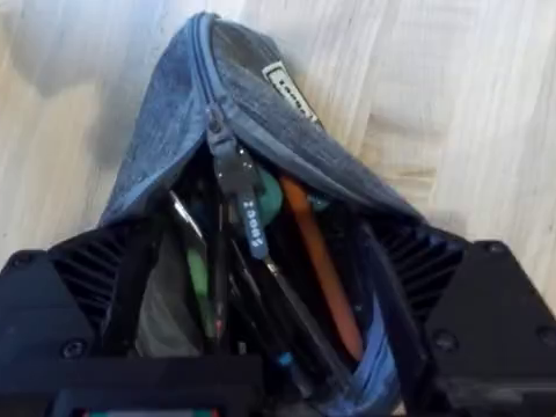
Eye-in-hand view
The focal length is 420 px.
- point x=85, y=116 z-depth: 26.2cm.
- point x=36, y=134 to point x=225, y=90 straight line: 14.7cm.
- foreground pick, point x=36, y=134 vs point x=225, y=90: Point x=225, y=90.
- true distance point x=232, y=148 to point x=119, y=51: 12.8cm.
